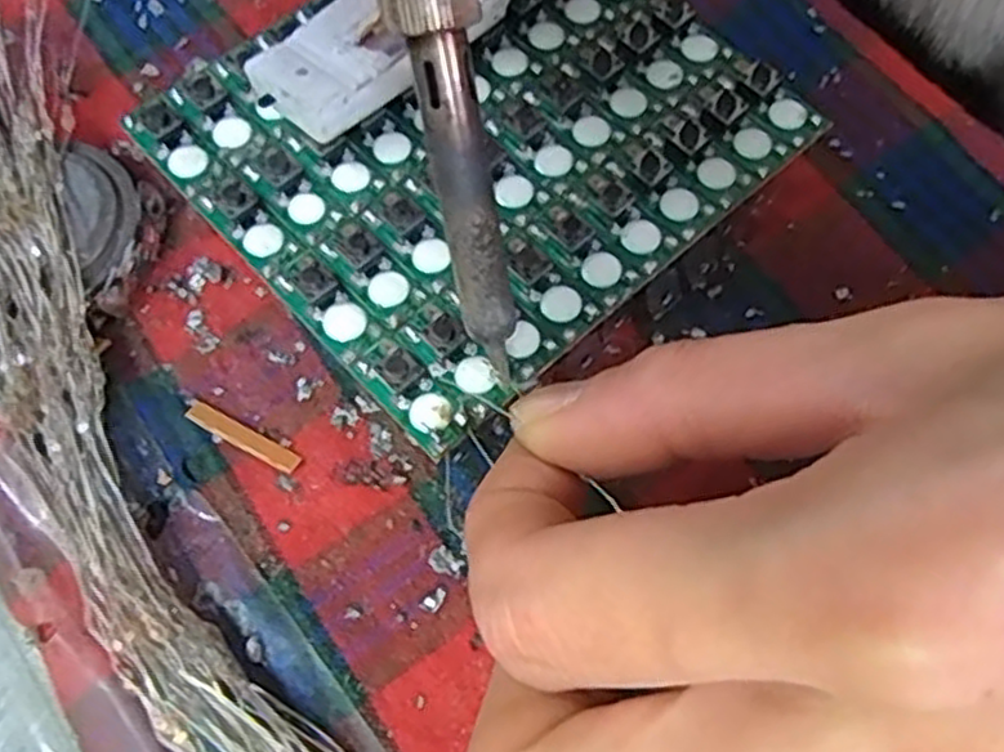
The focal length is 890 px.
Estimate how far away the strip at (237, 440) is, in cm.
15.3
